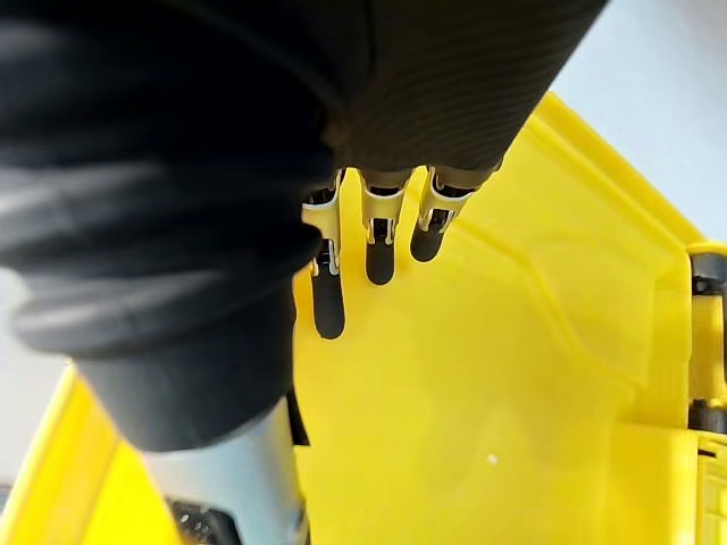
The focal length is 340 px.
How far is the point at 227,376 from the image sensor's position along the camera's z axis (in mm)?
52

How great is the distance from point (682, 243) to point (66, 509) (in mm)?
348

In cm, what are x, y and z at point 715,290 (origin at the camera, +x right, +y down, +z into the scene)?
(21.3, 0.2, 19.9)

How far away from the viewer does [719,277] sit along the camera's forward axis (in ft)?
0.646

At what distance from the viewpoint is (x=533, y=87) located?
66 millimetres

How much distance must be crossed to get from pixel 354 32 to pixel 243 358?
51mm

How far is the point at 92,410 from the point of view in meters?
0.113

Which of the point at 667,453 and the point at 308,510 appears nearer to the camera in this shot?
the point at 308,510

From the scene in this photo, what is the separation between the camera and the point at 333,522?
151mm

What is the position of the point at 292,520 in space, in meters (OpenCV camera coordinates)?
(-0.012, 0.044, 0.065)

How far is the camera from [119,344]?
0.044 m

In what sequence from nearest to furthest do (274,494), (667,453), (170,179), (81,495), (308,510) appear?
(170,179) < (274,494) < (81,495) < (308,510) < (667,453)

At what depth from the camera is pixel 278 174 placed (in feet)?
0.166

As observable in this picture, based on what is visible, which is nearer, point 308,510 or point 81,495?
point 81,495

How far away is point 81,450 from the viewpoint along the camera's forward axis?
0.346 feet

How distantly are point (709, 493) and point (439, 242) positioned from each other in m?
0.214

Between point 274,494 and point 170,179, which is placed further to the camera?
point 274,494

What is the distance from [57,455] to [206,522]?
0.074 metres

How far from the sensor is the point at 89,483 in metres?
0.106

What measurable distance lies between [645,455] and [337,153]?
0.262 metres

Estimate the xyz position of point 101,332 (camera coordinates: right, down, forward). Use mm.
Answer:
(-32, 6, 43)

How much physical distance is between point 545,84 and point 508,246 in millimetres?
156

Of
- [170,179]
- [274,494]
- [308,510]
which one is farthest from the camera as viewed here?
[308,510]
